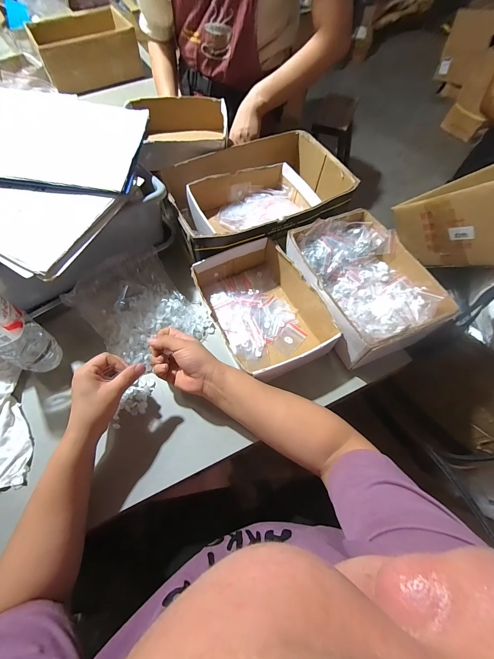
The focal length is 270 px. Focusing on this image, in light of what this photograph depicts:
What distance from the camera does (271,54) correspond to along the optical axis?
72.8 centimetres

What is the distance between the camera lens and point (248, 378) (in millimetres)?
388

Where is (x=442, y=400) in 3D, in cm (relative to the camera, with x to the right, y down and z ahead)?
(38.8, 14.4, 57.5)

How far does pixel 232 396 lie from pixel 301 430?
0.101 m

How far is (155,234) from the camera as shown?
1.727 ft

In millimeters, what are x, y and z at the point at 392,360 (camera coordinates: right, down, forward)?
(246, 55, 487)

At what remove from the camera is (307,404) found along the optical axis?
0.374 meters

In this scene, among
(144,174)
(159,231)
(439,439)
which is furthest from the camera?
(439,439)

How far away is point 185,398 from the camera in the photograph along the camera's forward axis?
1.439ft

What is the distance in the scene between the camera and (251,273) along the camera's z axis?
1.849ft

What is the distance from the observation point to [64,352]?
0.469 meters

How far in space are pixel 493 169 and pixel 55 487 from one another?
3.097 ft

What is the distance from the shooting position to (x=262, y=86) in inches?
27.11

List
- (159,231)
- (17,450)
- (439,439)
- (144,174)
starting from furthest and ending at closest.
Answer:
(439,439)
(159,231)
(144,174)
(17,450)

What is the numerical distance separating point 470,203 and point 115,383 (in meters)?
0.574

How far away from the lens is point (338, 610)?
0.174 feet

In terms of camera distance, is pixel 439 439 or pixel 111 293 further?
pixel 439 439

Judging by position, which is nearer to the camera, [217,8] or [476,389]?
[476,389]

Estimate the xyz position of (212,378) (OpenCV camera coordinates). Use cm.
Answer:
(-5.0, 6.9, 38.0)

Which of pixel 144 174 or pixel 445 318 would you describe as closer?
pixel 445 318

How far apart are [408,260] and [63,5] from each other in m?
1.533

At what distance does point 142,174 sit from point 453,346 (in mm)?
620

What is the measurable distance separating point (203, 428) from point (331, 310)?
0.896 feet
